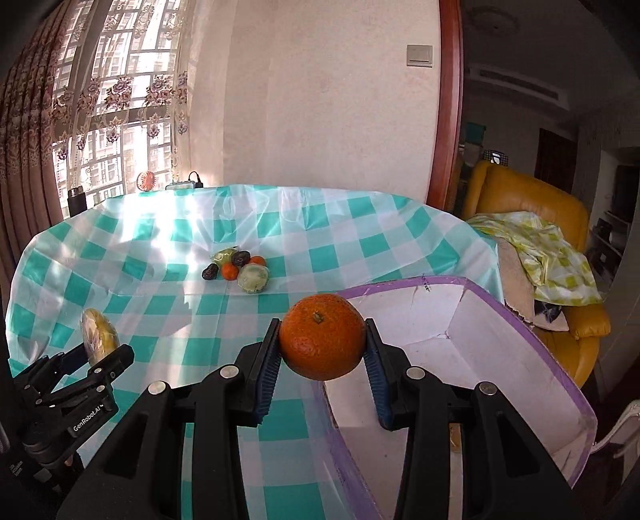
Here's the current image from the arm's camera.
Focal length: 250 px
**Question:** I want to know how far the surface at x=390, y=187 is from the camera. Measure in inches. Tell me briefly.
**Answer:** Depth: 30.8 inches.

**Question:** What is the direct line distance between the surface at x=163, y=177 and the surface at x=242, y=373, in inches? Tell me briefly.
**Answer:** About 63.0 inches.

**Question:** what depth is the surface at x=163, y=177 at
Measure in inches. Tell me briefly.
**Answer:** It's about 48.3 inches away.

